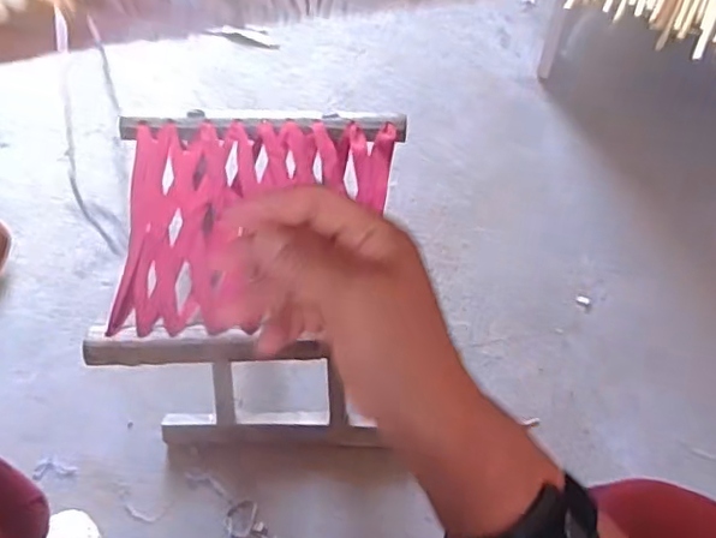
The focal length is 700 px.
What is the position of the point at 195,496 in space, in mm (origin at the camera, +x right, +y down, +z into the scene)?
(-191, 268, 826)

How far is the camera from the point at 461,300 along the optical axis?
3.113ft

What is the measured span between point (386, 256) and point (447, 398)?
67 mm

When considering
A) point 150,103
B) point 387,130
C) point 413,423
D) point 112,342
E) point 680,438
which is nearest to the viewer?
point 413,423

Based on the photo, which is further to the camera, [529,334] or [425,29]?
[425,29]

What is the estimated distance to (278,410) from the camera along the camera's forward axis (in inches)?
34.29

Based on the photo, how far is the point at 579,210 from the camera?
998mm

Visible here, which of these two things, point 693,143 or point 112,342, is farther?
point 693,143

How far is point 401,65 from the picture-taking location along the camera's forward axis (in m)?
1.135

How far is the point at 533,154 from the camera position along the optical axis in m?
1.054

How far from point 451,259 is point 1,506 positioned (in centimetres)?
63.6

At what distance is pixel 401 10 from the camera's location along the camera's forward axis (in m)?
1.185

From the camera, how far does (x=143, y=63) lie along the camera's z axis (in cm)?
112.5

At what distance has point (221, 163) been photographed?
2.240 feet

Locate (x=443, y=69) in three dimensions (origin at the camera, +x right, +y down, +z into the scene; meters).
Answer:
(0.139, -0.324, 1.138)

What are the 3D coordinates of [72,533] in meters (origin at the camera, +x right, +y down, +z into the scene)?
(-0.312, 0.290, 0.769)

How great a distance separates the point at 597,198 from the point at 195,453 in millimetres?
648

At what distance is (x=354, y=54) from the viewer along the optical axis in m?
1.133

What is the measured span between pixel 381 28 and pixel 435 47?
9.6 centimetres

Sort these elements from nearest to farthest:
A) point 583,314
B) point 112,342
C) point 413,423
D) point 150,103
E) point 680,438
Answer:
1. point 413,423
2. point 112,342
3. point 680,438
4. point 583,314
5. point 150,103

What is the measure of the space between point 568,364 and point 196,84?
707 millimetres

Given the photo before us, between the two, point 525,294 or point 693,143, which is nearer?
point 525,294

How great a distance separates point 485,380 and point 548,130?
0.429 m
